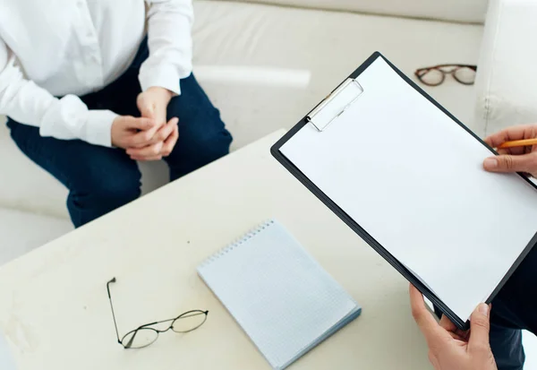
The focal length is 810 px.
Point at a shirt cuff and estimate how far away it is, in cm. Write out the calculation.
Location: (161, 79)
Edges: (139, 76), (178, 81)
Size in the image = √((178 − 139)² + (81 − 76)²) = 39 px
True size ≈ 7.8 cm
Depth = focal length × true size ÷ size in the image = 810 × 7.8 ÷ 39 = 162.0 cm
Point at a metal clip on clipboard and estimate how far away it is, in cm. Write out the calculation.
Location: (335, 104)
Edges: (311, 124), (359, 83)
Size in the image = √((359 − 311)² + (124 − 83)²) = 63 px
True size ≈ 9.2 cm
Depth = focal length × true size ÷ size in the image = 810 × 9.2 ÷ 63 = 118.3 cm
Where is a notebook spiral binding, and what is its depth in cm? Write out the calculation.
Location: (237, 243)
Edges: (200, 267), (273, 219)
Size in the image = √((273 − 200)² + (267 − 219)²) = 87 px
True size ≈ 15.0 cm
Depth = focal length × true size ÷ size in the image = 810 × 15.0 ÷ 87 = 139.7 cm
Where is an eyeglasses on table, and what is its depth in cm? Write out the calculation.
Location: (154, 332)
Edges: (115, 330), (204, 322)
Size in the image = √((204 − 115)² + (330 − 322)²) = 89 px
True size ≈ 14.5 cm
Depth = focal length × true size ÷ size in the image = 810 × 14.5 ÷ 89 = 132.0 cm
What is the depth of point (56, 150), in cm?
159.6
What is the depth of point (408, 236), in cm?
120.3
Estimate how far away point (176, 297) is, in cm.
135.7
